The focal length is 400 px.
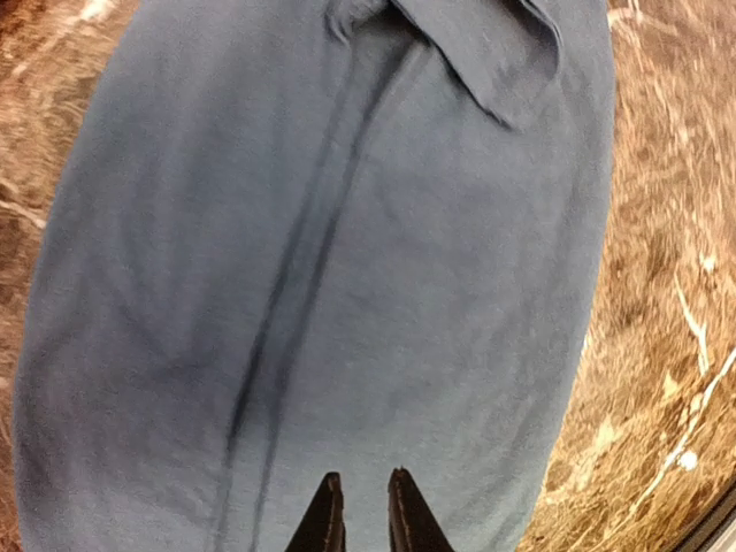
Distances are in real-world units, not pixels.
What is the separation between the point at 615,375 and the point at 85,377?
24.9cm

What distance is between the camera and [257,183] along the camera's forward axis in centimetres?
15.1

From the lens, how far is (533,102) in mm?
163

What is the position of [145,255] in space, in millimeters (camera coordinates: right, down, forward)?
(-87, -9, 146)

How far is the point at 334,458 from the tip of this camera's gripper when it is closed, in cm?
6.0

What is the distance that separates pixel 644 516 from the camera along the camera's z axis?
0.164m

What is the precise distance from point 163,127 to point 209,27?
55 mm

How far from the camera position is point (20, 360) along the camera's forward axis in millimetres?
137

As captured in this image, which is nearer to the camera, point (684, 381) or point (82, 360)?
point (82, 360)

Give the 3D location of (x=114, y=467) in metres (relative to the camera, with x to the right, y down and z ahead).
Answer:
(-0.109, 0.085, 0.140)

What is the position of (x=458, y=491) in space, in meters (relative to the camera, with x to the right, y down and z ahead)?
(0.043, 0.093, 0.150)

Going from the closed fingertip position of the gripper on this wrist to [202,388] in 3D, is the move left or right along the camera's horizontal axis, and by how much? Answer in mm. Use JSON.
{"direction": "left", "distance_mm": 64}

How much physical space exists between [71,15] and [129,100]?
0.085 meters

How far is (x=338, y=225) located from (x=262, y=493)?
115mm

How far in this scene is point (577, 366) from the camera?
15.7 centimetres

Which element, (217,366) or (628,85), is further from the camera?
(628,85)

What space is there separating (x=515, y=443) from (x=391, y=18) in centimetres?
20.1

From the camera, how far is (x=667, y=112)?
0.175m

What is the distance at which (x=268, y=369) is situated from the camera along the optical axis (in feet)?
0.482

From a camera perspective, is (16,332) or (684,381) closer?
(16,332)

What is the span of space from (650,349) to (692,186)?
0.343ft

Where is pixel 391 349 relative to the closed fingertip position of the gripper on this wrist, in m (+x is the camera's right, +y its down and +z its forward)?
(0.011, -0.026, 0.059)

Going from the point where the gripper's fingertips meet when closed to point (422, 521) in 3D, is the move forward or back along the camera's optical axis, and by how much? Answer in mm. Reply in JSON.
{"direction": "back", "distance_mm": 26}

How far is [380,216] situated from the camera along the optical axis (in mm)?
154

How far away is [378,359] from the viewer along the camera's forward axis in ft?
0.496
